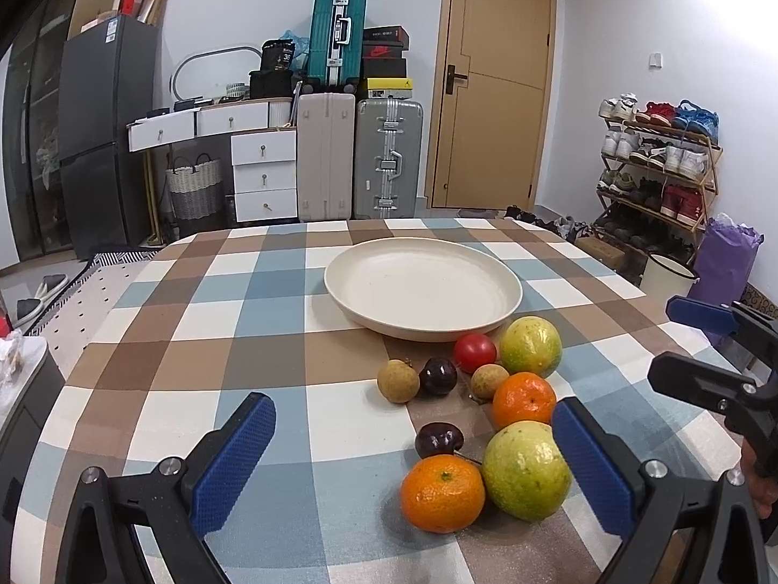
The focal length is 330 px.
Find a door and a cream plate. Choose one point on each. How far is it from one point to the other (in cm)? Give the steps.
Door: at (492, 87), depth ≈ 213.2 cm
Cream plate: at (368, 280), depth ≈ 38.6 cm
Gap in the image plane ≈ 176.4 cm
Depth gap = 213.2 - 38.6 = 174.6 cm
Total distance = sqrt(gap in the image plane^2 + depth gap^2) = sqrt(176.4^2 + 174.6^2) = 248.2 cm
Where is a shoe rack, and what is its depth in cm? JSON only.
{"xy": [659, 162], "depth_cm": 126.4}
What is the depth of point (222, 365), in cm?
24.7
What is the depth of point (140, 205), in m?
1.506
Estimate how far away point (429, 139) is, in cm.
228.4
